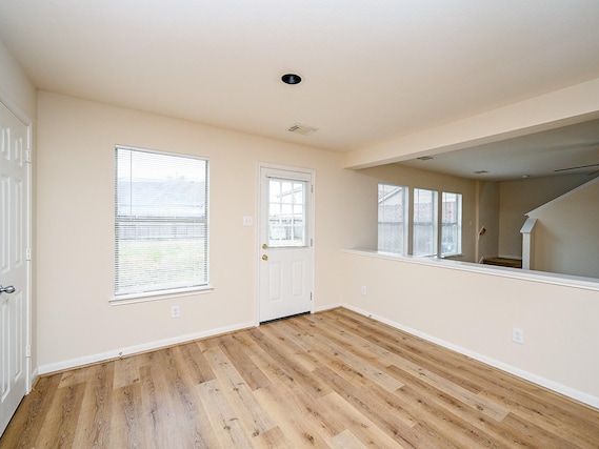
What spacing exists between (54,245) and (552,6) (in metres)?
3.91

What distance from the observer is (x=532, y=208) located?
22.8 ft

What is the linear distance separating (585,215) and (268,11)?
5.35 m

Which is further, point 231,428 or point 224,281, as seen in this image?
point 224,281

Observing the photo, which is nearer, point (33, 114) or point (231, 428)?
point (231, 428)

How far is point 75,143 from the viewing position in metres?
2.62

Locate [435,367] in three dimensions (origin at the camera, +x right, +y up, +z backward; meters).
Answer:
(1.30, -1.36, -2.55)

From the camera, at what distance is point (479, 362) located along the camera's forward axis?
264 cm

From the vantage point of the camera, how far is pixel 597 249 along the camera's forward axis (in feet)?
12.9

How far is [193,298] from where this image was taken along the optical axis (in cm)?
320

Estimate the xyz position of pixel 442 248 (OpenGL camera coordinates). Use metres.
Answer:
(3.28, -0.55, -6.12)

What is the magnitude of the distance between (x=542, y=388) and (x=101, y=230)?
13.7ft

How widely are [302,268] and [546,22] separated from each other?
3390 millimetres

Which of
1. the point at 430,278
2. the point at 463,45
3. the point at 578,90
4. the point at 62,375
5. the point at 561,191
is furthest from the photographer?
the point at 561,191

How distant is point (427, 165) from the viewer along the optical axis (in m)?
5.10

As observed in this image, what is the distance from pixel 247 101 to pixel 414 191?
4.04 meters

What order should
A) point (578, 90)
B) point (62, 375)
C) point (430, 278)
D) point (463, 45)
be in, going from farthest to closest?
point (430, 278) → point (62, 375) → point (578, 90) → point (463, 45)

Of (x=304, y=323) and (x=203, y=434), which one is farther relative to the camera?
(x=304, y=323)

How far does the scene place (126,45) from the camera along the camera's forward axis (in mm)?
1810

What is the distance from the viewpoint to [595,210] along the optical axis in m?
3.94

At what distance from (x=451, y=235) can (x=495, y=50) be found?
210 inches

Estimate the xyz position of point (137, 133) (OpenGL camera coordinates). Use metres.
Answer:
(-1.65, 0.94, -2.88)

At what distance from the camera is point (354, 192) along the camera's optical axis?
453 centimetres
